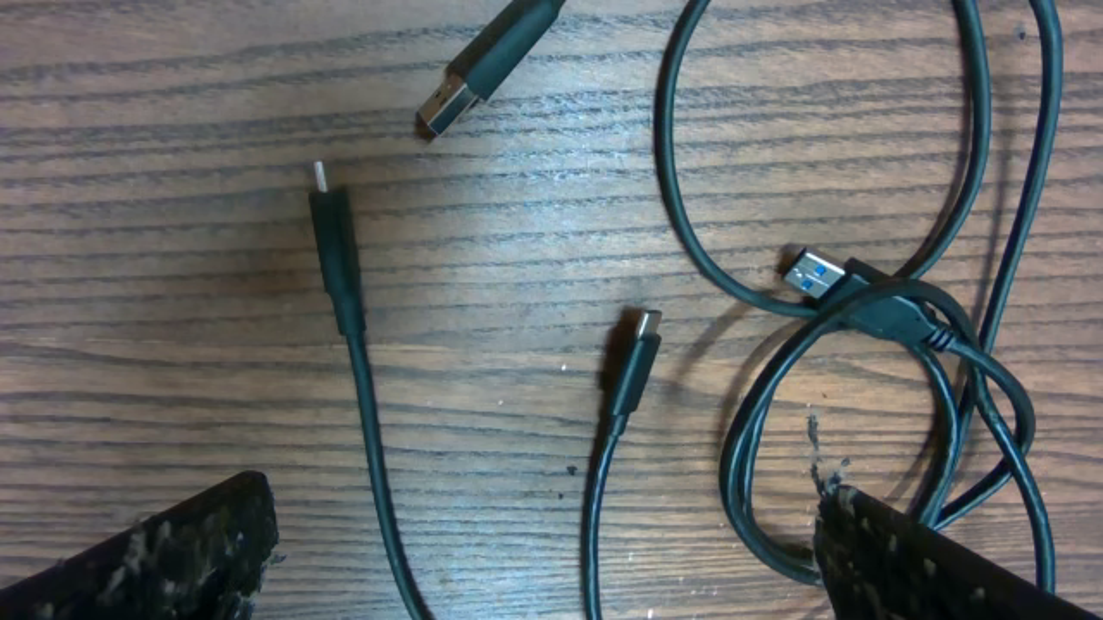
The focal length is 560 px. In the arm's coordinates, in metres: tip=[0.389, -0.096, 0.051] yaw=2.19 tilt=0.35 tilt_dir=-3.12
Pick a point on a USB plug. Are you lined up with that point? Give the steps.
USB plug: at (492, 54)
Going straight down, the gripper lands at: (506, 400)
Offset right in the picture ~ -0.004 m
Offset up in the picture ~ 0.084 m
Picture right, in the arm's axes = (cos(yaw), sin(yaw)) = (cos(2.19), sin(2.19)) = (-0.580, 0.814)
Picture up, in the arm's axes = (-sin(yaw), cos(yaw)) = (-0.814, -0.580)
Move = offset right * picture right + offset up * picture up = -0.004 * (-0.580, 0.814) + 0.084 * (-0.814, -0.580) = (-0.066, -0.052) m
Target = tip + move = (0.389, -0.096) + (-0.066, -0.052) = (0.323, -0.148) m
Distance to move = sqrt((-0.066)**2 + (-0.052)**2) = 0.084 m
Lined up (within 0.02 m)? 0.084 >= 0.02, so no
